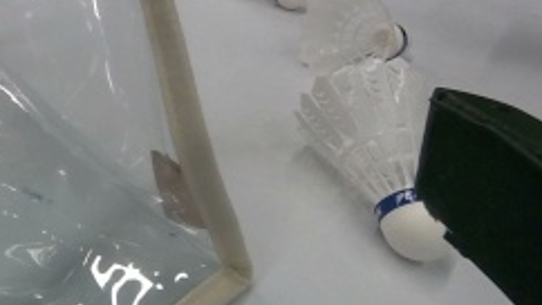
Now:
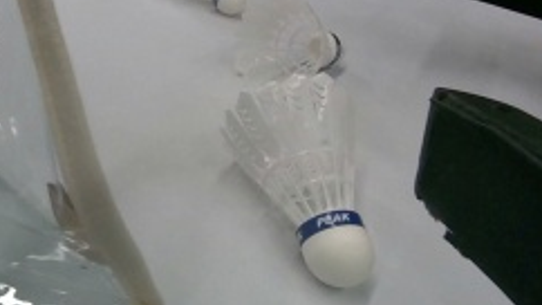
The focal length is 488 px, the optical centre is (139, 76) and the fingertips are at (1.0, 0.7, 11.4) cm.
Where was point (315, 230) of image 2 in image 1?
[395, 206]
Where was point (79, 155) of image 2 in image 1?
[189, 122]
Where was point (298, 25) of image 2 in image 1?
[364, 17]
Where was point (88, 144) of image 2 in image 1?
[197, 112]
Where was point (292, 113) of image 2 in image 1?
[369, 95]
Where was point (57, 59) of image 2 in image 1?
[172, 34]
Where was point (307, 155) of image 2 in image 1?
[385, 135]
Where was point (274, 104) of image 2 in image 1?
[351, 87]
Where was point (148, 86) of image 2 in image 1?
[217, 75]
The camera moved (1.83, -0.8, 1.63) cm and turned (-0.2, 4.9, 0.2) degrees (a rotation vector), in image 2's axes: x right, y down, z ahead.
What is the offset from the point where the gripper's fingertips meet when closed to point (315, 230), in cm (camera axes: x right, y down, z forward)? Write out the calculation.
In image 1: (395, 206)
Lens distortion: small
With the camera's turn undone = (395, 206) rotated by (0.2, -4.9, -0.2) degrees = (344, 198)
Parallax in y = 198 - 230 = -32 px
Pixels from centre = 198 - 76 = 122 px
Depth = (focal length · move down - pixels from centre · move ahead) / parallax = (488 · (-0.8) - 122 · 1.63) / (-32) = (-390.4 - 198.86) / (-32) = -589.26 / (-32) = 18.4 cm
Right of the camera = (x - centre x) · depth / focal length = (315 - 139) · 18.4 / 488 = 6.6 cm
Down from the camera = (y - centre y) · depth / focal length = (230 - 76) · 18.4 / 488 = 5.8 cm
Offset = (right, down, depth) - fingertips = (6.6, 5.8, 18.4) - (1.0, 0.7, 11.4) = (5.6, 5.1, 7.0) cm
Between the fingers? no
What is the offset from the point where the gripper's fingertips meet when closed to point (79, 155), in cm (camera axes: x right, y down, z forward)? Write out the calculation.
In image 1: (189, 122)
Lens distortion: small
With the camera's turn undone = (189, 122) rotated by (0.2, -4.9, -0.2) degrees = (147, 120)
Parallax in x = 147 - 79 = 68 px
Pixels from centre = 147 - 139 = 8 px
Depth = (focal length · move right - pixels from centre · move ahead) / parallax = (488 · 1.83 - 8 · 1.63) / 68 = (893.04 - 13.04) / 68 = 880 / 68 = 12.9 cm
Right of the camera = (x - centre x) · depth / focal length = (79 - 139) · 12.9 / 488 = -1.6 cm
Down from the camera = (y - centre y) · depth / focal length = (155 - 76) · 12.9 / 488 = 2.1 cm
Offset = (right, down, depth) - fingertips = (-1.6, 2.1, 12.9) - (1.0, 0.7, 11.4) = (-2.6, 1.4, 1.5) cm
Between the fingers? maybe
